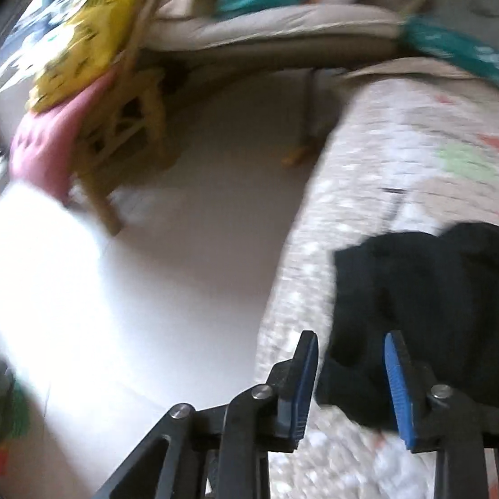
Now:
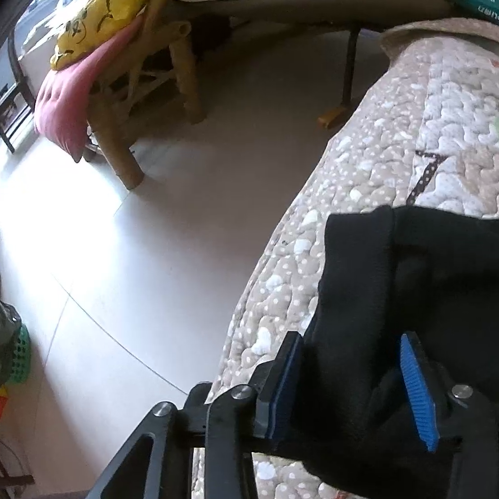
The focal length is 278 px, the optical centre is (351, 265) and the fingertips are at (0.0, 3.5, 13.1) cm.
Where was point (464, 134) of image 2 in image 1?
[421, 170]
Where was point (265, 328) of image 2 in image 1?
[297, 332]
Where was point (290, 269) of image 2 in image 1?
[307, 286]
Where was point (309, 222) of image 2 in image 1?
[312, 251]
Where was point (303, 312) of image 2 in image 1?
[326, 315]
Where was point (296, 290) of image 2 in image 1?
[317, 300]
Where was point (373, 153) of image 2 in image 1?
[352, 193]
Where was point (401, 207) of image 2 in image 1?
[384, 233]
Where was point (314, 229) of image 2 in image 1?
[318, 256]
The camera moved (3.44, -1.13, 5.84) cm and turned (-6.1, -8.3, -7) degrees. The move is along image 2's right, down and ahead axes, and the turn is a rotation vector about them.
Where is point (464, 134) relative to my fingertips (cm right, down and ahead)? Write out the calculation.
Same point in image 1: (421, 170)
Lens distortion: too large to triangulate
Estimated depth ≈ 19.9 cm
Right of the camera ≈ 9.4 cm
Down from the camera ≈ -11.0 cm
From the fingertips = (right, down, depth) - fingertips = (9.4, -11.0, 19.9) - (0.0, 3.5, 13.1) = (9.4, -14.5, 6.8) cm
If I closed now, would that point be between the fingertips? no
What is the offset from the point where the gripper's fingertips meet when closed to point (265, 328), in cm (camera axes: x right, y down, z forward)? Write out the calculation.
Same point in image 1: (297, 332)
Lens distortion: small
Without the rotation = (297, 332) rotated by (6.1, 8.3, 7) degrees = (333, 296)
Shift in x = 333 - 265 = 68 px
Pixels from centre = 333 - 351 = -18 px
Depth = (focal length * move right - pixels from centre * move ahead) / shift = (278 * 3.44 - (-18) * 5.84) / 68 = (956.32 - (-105.12)) / 68 = 1061.44 / 68 = 15.6 cm
Right of the camera ≈ -5.1 cm
Down from the camera ≈ 3.7 cm
From the fingertips = (right, down, depth) - fingertips = (-5.1, 3.7, 15.6) - (0.0, 3.5, 13.1) = (-5.1, 0.2, 2.5) cm
If I closed now, would that point be between the fingertips? no
